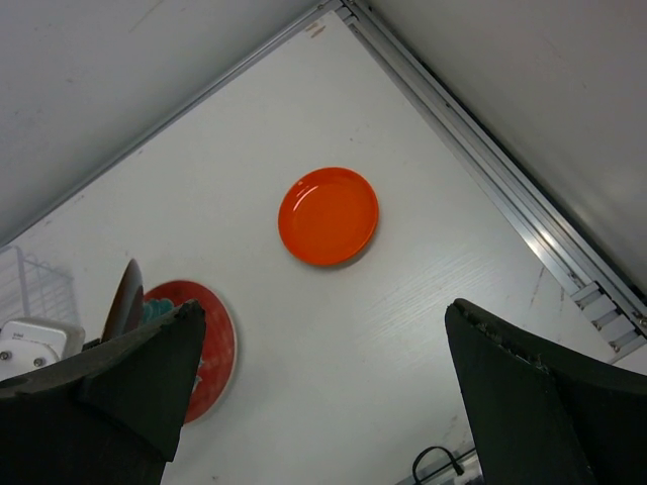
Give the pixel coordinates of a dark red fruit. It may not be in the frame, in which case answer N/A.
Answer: N/A
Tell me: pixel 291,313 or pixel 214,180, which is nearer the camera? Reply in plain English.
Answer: Pixel 291,313, it seems.
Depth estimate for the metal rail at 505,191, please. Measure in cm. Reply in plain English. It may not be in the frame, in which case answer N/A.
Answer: About 54.5 cm from the camera.
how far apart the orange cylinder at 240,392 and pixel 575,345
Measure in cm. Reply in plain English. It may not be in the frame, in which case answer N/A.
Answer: N/A
